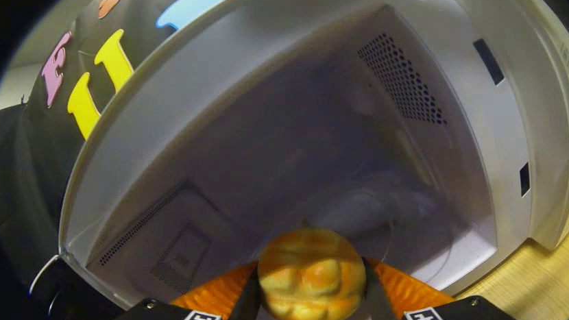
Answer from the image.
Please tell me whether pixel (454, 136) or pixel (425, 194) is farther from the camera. pixel (425, 194)
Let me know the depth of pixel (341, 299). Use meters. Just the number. 0.090
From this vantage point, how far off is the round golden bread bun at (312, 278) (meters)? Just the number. 0.095
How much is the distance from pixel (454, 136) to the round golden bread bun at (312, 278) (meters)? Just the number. 0.106
